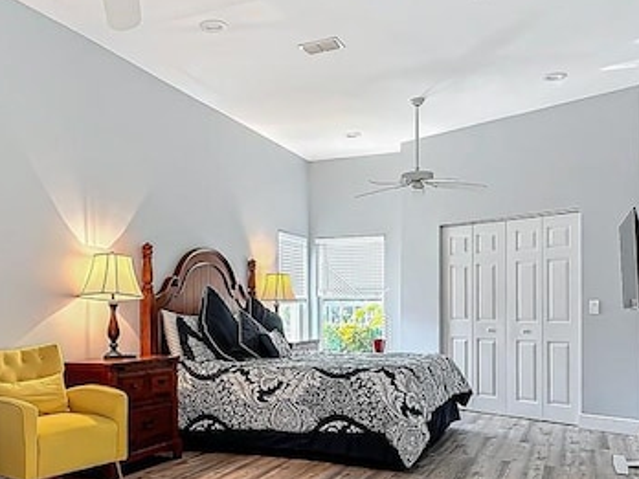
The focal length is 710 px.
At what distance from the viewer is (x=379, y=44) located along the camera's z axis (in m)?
5.24

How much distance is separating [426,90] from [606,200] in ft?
6.33

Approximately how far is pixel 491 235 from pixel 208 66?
3.49m

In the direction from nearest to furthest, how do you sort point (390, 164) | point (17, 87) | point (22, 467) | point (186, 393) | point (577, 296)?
point (22, 467), point (17, 87), point (186, 393), point (577, 296), point (390, 164)

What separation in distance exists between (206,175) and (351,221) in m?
2.66

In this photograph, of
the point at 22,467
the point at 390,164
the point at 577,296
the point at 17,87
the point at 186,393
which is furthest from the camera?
the point at 390,164

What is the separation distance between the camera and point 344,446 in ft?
15.8

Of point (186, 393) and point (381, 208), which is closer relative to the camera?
point (186, 393)

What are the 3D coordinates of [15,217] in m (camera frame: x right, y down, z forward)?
(-1.87, -0.14, 4.23)

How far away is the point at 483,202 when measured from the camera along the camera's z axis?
7.47m

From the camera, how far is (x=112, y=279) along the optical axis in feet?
15.2

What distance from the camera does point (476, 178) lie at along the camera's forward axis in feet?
24.8

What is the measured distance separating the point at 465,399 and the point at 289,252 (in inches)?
116

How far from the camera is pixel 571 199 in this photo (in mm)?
6857

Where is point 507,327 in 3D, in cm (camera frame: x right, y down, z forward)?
(189, 91, 729)

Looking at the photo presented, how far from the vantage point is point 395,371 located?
493 centimetres

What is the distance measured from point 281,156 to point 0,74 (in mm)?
4310

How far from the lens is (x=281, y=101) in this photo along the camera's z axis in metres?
6.59

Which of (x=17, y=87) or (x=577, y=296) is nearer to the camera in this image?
(x=17, y=87)

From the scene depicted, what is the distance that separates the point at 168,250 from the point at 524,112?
12.4 ft

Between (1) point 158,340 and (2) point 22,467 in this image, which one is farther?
(1) point 158,340

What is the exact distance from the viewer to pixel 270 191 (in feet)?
25.9

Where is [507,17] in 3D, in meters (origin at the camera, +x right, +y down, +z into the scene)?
(1.20, -1.42, 4.81)
